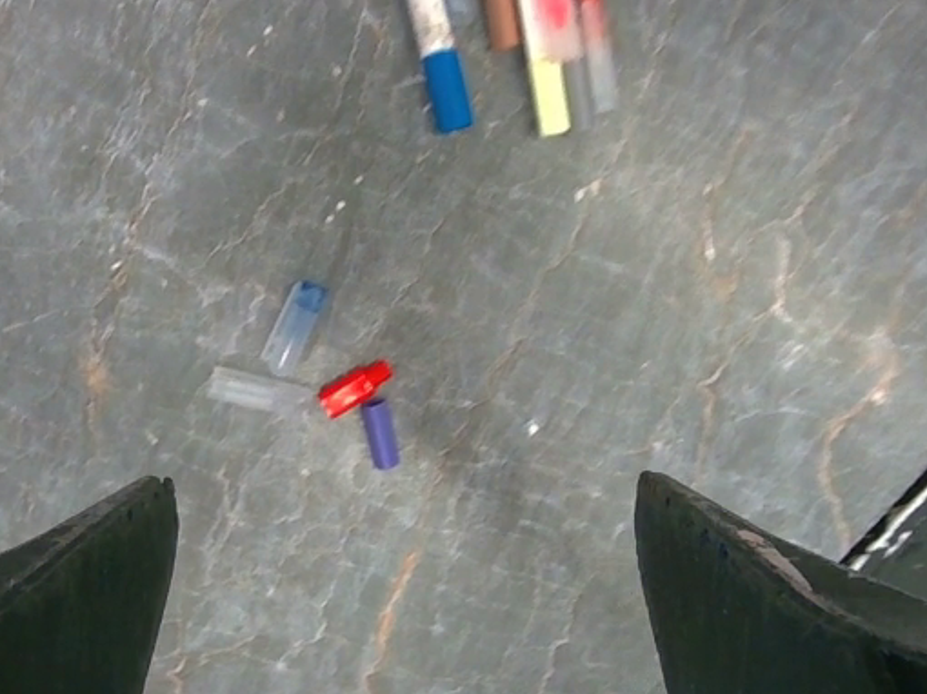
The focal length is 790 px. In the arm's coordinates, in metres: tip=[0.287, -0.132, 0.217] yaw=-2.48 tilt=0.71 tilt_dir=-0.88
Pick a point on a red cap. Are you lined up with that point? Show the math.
Red cap: at (364, 378)
Spot straight below the gripper: (418, 352)
Error right in the picture ≈ -0.024 m
Error up in the picture ≈ -0.011 m
Picture right, in the arm's axes = (cos(yaw), sin(yaw)) = (cos(-2.48), sin(-2.48)) = (-0.789, -0.614)
Picture up, in the arm's axes = (-sin(yaw), cos(yaw)) = (0.614, -0.789)
Move = error right × picture right + error up × picture up = -0.024 × (-0.789, -0.614) + (-0.011) × (0.614, -0.789) = (0.012, 0.023) m
Target = tip + move = (0.287, -0.132) + (0.012, 0.023) = (0.299, -0.109) m
Distance to move = √(0.012² + 0.023²) = 0.026 m
Lined up (within 0.02 m)? 0.026 ≥ 0.02, so no
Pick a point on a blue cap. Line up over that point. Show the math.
Blue cap: at (440, 66)
Spot straight below the gripper: (418, 352)
Error right in the picture ≈ 0.010 m
Error up in the picture ≈ 0.119 m
Picture right, in the arm's axes = (cos(yaw), sin(yaw)) = (cos(-2.48), sin(-2.48)) = (-0.789, -0.614)
Picture up, in the arm's axes = (-sin(yaw), cos(yaw)) = (0.614, -0.789)
Move = error right × picture right + error up × picture up = 0.010 × (-0.789, -0.614) + 0.119 × (0.614, -0.789) = (0.065, -0.100) m
Target = tip + move = (0.287, -0.132) + (0.065, -0.100) = (0.352, -0.232) m
Distance to move = √(0.065² + (-0.100)²) = 0.119 m
Lined up to begin with (within 0.02 m)? 0.119 ≥ 0.02, so no
